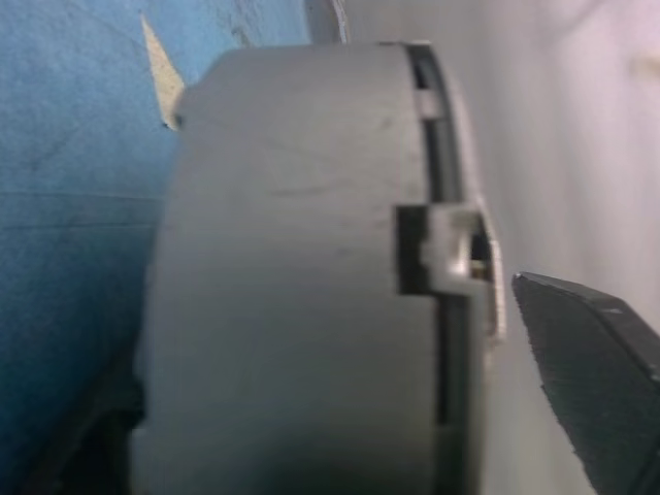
Of the surface at (260, 27) and the surface at (10, 62), the more distant from the viewpoint is the surface at (260, 27).
Of the surface at (138, 56) and the surface at (90, 382), the more distant from the viewpoint is the surface at (138, 56).
Of the surface at (401, 170) and the surface at (580, 334), the more distant from the viewpoint is the surface at (580, 334).
From the surface at (90, 382) to the surface at (56, 323) it is 1.3 centimetres.
The camera is separated from the surface at (56, 323) by 7.4 centimetres.
